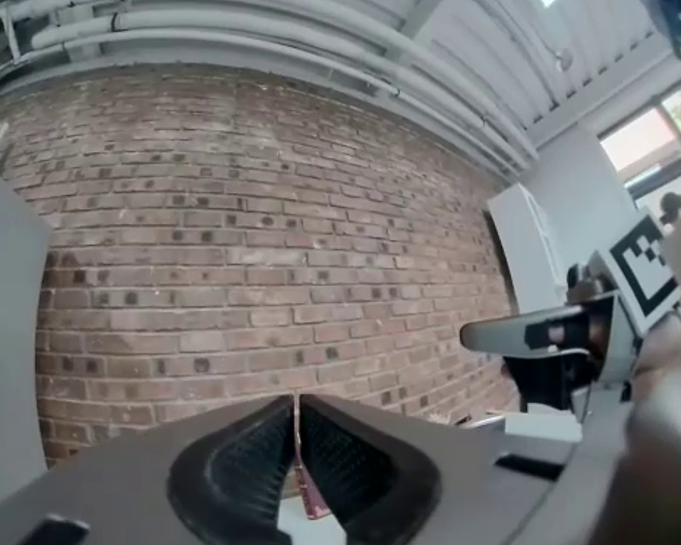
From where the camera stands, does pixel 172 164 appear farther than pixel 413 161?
No

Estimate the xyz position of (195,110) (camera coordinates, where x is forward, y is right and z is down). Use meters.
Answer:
(0.638, -0.536, -0.661)

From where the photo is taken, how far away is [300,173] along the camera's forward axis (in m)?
0.771

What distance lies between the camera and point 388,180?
1008 millimetres

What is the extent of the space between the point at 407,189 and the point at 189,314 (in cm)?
106.0

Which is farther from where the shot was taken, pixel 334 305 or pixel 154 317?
pixel 334 305

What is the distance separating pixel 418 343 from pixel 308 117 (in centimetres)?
107.1

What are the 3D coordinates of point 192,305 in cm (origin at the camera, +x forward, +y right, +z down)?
(47.0, -37.0, 8.3)

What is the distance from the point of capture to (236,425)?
6.4 cm

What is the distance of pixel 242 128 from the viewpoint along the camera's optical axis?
2.339ft

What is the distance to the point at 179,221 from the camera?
1.666ft

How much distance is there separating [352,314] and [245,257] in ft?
1.220

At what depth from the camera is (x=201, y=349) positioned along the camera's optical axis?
1.476 ft

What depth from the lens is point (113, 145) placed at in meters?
0.444

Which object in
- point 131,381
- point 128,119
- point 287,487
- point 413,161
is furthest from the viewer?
point 413,161

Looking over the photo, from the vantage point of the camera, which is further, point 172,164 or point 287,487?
point 172,164

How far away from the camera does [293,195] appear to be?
724mm

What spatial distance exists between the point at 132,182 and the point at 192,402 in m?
0.669

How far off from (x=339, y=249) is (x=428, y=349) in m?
0.511

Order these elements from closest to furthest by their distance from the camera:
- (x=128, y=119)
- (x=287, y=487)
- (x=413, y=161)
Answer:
(x=287, y=487)
(x=128, y=119)
(x=413, y=161)

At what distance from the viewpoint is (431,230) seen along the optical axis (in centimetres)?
104.8

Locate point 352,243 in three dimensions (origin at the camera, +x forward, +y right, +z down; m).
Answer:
(0.781, 0.042, -0.101)

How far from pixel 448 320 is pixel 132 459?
41.28 inches
